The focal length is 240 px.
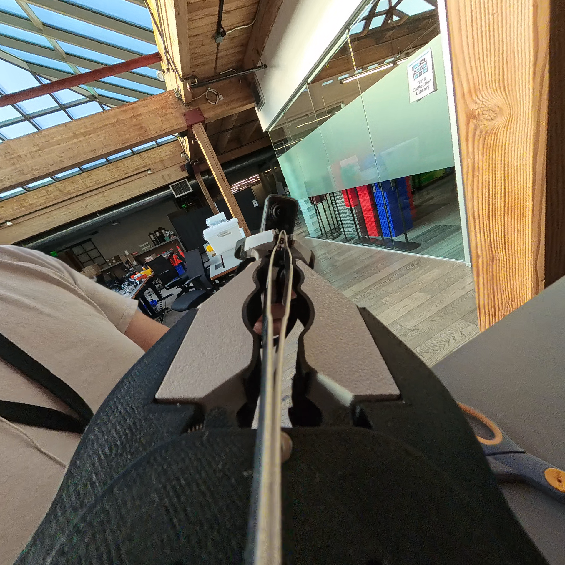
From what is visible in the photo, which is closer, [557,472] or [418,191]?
[557,472]

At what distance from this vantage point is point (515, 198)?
59.4 cm

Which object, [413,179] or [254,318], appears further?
[413,179]

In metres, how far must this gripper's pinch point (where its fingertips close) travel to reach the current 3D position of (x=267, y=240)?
0.04

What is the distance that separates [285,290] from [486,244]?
2.773ft

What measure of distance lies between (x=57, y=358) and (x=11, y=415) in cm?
6.2

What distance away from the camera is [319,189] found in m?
4.16

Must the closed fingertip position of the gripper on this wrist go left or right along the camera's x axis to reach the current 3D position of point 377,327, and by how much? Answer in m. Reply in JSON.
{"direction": "right", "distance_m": 0.036}

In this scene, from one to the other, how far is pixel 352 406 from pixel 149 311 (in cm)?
478.4

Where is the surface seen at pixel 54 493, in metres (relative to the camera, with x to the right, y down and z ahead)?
(-0.181, 0.168, 0.189)

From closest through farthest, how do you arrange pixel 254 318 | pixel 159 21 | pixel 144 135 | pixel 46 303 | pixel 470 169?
pixel 254 318 → pixel 46 303 → pixel 470 169 → pixel 159 21 → pixel 144 135

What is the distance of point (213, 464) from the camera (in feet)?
0.16

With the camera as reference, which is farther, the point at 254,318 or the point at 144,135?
the point at 144,135

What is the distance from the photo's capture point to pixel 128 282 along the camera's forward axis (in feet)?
13.46

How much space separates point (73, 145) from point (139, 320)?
5.25 m

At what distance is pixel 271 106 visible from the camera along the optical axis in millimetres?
4175

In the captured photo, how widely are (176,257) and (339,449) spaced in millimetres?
5439

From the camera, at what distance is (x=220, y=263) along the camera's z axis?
2.98m

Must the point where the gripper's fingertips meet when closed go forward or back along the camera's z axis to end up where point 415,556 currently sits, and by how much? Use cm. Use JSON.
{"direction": "back", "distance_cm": 11.6}

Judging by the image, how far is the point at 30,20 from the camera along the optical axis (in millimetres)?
3790

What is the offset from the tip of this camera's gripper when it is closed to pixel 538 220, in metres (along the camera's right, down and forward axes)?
(0.627, -0.138, 0.426)

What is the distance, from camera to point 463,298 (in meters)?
1.92

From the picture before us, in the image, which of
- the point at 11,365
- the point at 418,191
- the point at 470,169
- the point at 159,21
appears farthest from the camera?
the point at 418,191

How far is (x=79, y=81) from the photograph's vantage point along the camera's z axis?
359.3cm

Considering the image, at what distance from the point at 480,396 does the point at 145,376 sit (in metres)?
0.36

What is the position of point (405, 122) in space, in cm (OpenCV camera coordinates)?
(115.1, -150.1, 222.1)

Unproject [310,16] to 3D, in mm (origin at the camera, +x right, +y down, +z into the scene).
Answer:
(306, -2866, 2558)
